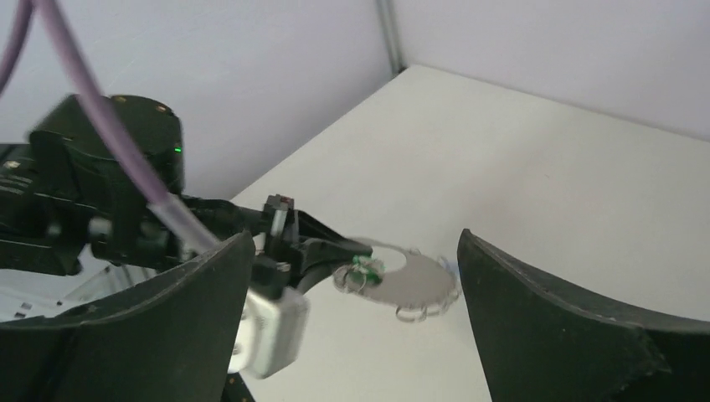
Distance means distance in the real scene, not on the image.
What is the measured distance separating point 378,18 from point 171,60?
18.72 inches

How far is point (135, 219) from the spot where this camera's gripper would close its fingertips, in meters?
0.148

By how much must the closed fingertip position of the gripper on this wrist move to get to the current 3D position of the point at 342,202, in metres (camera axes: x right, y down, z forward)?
(-0.027, -0.015, 0.498)

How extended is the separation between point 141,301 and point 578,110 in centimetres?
74.1

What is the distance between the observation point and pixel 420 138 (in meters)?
0.706

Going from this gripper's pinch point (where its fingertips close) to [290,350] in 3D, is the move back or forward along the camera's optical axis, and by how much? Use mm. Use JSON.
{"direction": "forward", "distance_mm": 40}

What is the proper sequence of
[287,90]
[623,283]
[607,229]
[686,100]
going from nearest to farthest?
[623,283], [607,229], [686,100], [287,90]

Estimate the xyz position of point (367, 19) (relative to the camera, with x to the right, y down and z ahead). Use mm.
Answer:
(21, -420, 831)

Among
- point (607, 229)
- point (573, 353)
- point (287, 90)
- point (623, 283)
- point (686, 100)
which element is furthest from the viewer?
point (287, 90)

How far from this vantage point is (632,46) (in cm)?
52.7

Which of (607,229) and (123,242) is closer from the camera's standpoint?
(123,242)

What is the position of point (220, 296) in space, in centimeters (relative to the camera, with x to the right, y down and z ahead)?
(-4.3, 3.0, 11.3)

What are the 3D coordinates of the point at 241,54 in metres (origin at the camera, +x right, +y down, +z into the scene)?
(-0.223, -0.280, 0.687)

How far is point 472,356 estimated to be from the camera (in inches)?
16.55

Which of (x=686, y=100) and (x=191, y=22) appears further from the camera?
(x=191, y=22)

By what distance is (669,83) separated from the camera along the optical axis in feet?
1.713

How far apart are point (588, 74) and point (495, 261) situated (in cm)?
64.4

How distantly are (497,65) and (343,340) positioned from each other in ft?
1.980

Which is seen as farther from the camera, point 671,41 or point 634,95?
point 634,95

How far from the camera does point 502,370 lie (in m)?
0.104

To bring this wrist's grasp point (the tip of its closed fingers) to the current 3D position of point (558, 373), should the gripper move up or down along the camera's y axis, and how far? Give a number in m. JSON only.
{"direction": "down", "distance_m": 0.019}

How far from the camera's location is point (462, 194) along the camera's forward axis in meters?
0.586

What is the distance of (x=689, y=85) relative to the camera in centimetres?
50.7

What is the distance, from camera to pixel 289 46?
2.426ft

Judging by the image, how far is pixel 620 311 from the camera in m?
0.073

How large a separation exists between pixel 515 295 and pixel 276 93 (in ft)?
2.459

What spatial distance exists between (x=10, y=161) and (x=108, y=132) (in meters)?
0.122
